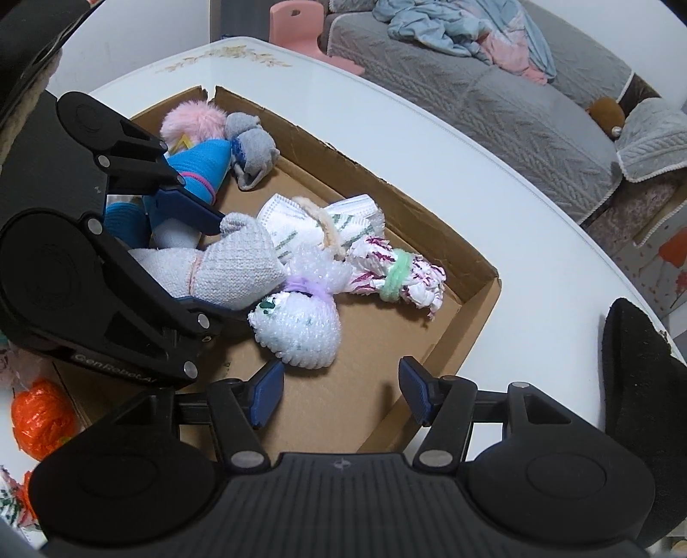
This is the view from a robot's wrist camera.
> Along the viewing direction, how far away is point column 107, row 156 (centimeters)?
10.5 centimeters
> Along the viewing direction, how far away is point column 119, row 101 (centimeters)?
30.7 centimeters
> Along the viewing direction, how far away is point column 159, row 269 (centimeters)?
13.9 centimeters
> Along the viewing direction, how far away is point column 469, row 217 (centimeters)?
28.0 centimeters
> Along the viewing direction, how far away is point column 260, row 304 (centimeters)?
16.1 centimeters
